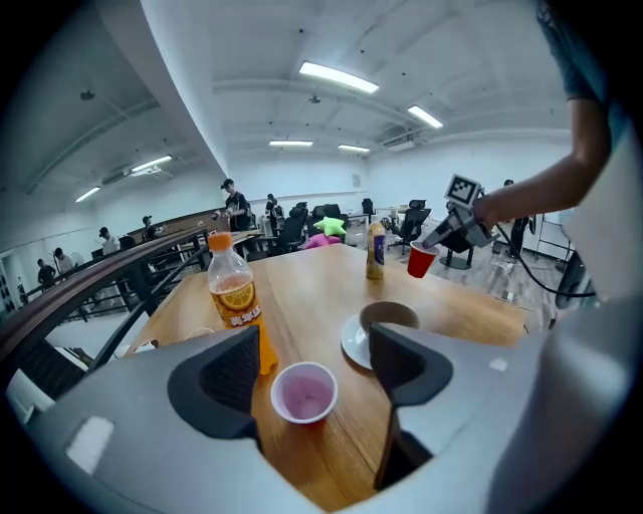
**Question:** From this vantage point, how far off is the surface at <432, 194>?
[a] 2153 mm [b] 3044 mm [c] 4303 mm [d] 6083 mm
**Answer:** c

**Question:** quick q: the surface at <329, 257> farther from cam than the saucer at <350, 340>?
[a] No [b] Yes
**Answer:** b

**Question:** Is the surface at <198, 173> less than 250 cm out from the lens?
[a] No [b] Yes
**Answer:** a

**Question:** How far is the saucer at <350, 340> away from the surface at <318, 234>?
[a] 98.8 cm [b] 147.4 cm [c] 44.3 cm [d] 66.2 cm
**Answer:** b

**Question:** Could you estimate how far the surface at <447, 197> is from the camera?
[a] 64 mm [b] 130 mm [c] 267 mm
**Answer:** c

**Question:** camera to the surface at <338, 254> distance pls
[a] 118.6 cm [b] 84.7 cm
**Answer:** b

